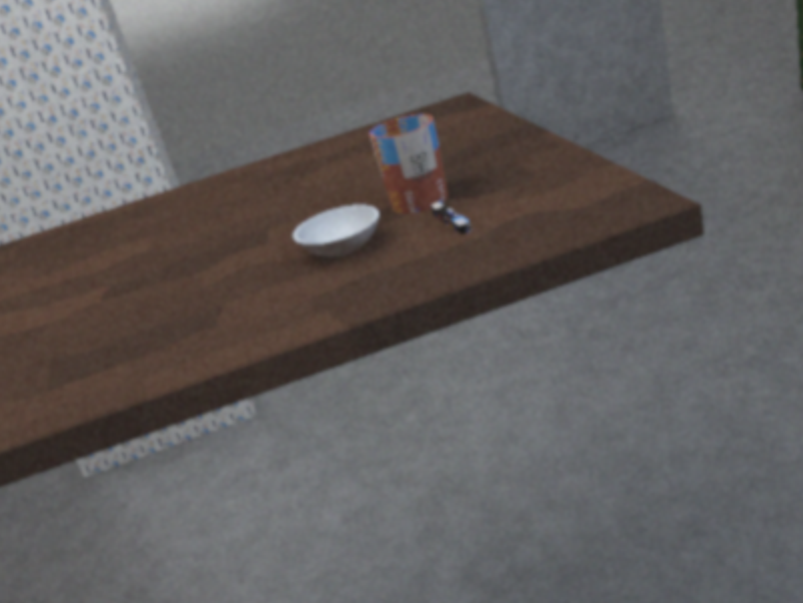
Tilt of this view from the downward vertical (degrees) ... 64
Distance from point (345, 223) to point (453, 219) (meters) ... 0.111
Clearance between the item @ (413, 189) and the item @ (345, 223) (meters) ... 0.036
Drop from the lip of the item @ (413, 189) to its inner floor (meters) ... 0.074
